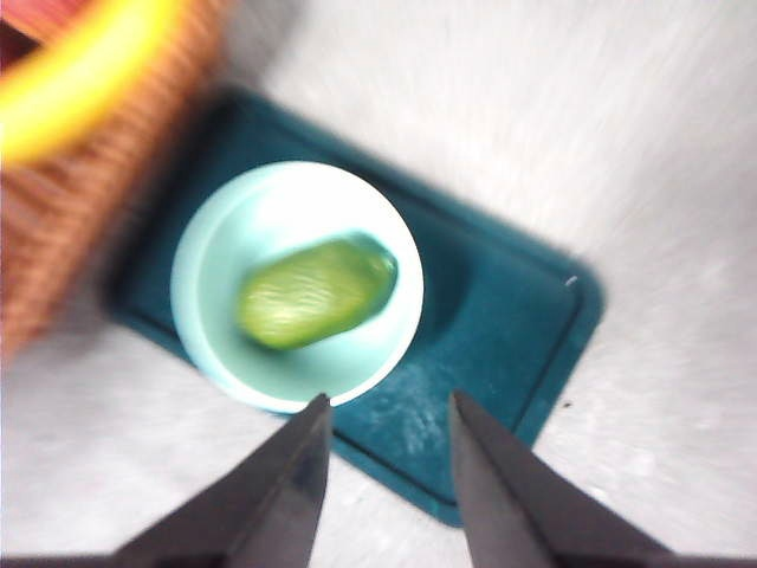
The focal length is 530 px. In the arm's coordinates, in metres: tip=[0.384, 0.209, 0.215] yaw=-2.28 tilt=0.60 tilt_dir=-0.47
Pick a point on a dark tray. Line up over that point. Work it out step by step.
Dark tray: pixel (511, 314)
Going straight down, the gripper lands at: (438, 403)
Offset right in the picture ≈ 0.041 m
Offset up in the picture ≈ 0.050 m
Picture right, in the arm's axes = (cos(yaw), sin(yaw)) = (cos(-2.28), sin(-2.28)) = (-0.651, -0.759)
Picture up, in the arm's axes = (-sin(yaw), cos(yaw)) = (0.759, -0.651)
Move = offset right * picture right + offset up * picture up = 0.041 * (-0.651, -0.759) + 0.050 * (0.759, -0.651) = (0.011, -0.064) m
Goal = tip + move = (0.384, 0.209) + (0.011, -0.064) = (0.395, 0.145) m
Length of the move = sqrt(0.011^2 + (-0.064)^2) = 0.065 m
Lined up to begin with (within 0.02 m)? 0.065 >= 0.02, so no
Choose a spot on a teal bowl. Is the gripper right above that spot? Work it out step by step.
Teal bowl: pixel (279, 207)
Going straight down, the gripper lands at: (438, 403)
Offset right in the picture ≈ -0.081 m
Offset up in the picture ≈ 0.102 m
Picture right, in the arm's axes = (cos(yaw), sin(yaw)) = (cos(-2.28), sin(-2.28)) = (-0.651, -0.759)
Picture up, in the arm's axes = (-sin(yaw), cos(yaw)) = (0.759, -0.651)
Move = offset right * picture right + offset up * picture up = -0.081 * (-0.651, -0.759) + 0.102 * (0.759, -0.651) = (0.130, -0.005) m
Goal = tip + move = (0.384, 0.209) + (0.130, -0.005) = (0.514, 0.204) m
Length of the move = sqrt(0.130^2 + (-0.005)^2) = 0.130 m
Lined up (within 0.02 m)? 0.130 >= 0.02, so no
